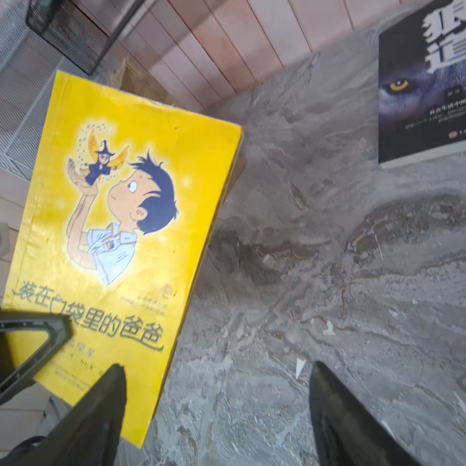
From the wrist camera's view, which side of the black book located at column 442, row 109 faces toward the gripper: right or left?

Left

Hit the yellow cartoon-cover book located at column 134, row 166 sideways toward the farthest side edge of the frame. Which way is that, left or right?

Right

If the image were rotated by 180 degrees, would the black book located at column 442, row 109 lie to the left or right of the yellow cartoon-cover book located at column 134, row 166?

Left

